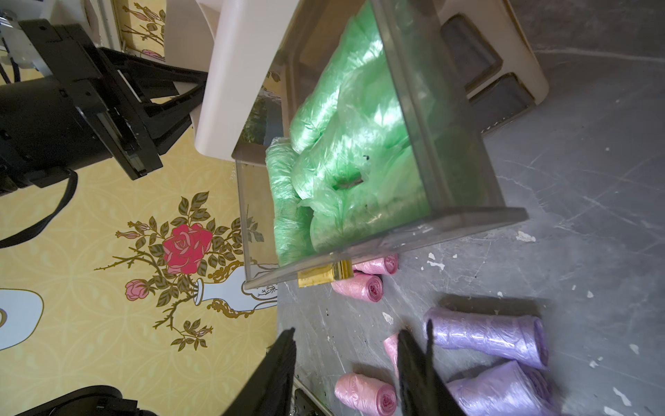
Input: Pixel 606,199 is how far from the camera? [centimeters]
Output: 18.2 centimeters
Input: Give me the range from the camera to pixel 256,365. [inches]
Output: 27.7 inches
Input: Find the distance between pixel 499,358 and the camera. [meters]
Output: 0.230 meters
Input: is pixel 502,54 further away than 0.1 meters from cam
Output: yes
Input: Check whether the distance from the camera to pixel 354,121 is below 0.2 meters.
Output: yes
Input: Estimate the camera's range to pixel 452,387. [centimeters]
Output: 24.0 centimeters
